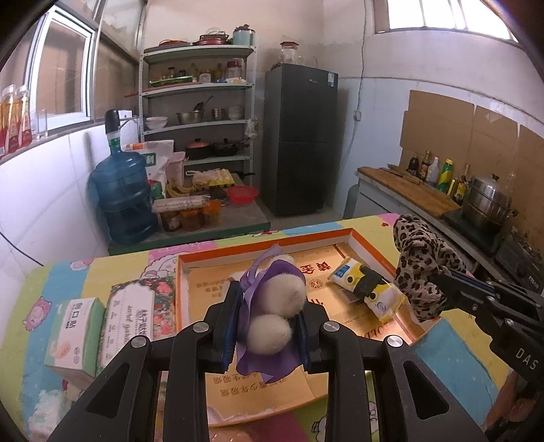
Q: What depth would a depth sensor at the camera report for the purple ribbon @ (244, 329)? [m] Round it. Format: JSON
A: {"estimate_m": 0.09}
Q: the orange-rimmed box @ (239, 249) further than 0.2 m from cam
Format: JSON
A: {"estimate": true}
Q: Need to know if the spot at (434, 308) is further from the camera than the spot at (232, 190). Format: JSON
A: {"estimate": false}
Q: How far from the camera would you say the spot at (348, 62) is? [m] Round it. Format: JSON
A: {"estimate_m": 1.45}
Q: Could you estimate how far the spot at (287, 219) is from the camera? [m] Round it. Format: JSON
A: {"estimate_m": 2.08}
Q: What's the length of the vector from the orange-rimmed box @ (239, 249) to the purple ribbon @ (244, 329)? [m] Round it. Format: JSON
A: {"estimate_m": 0.22}
